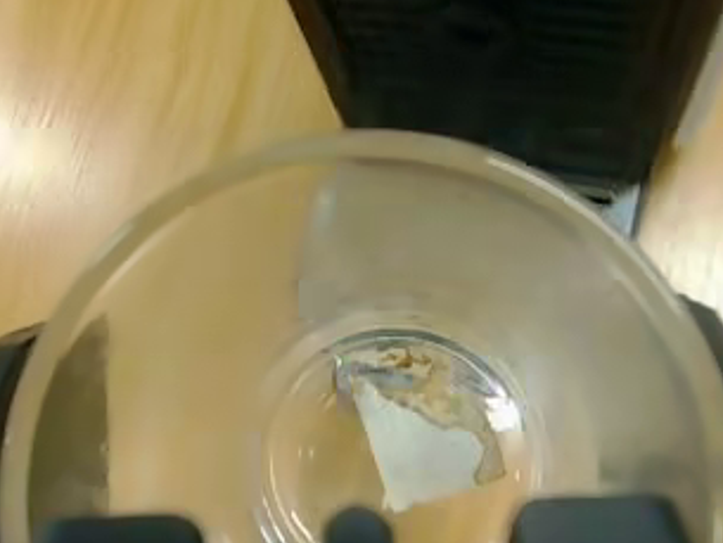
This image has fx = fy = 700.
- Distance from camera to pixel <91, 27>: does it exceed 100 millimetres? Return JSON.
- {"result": true}
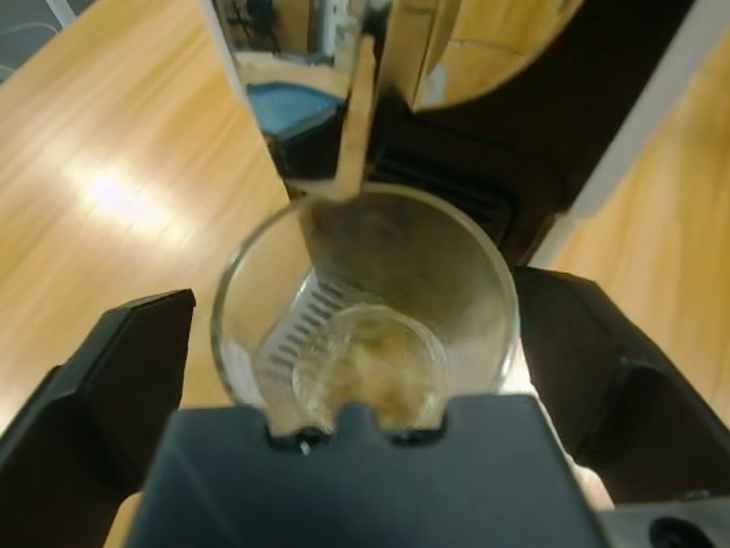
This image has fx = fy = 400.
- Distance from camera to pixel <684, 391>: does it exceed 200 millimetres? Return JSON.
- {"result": false}
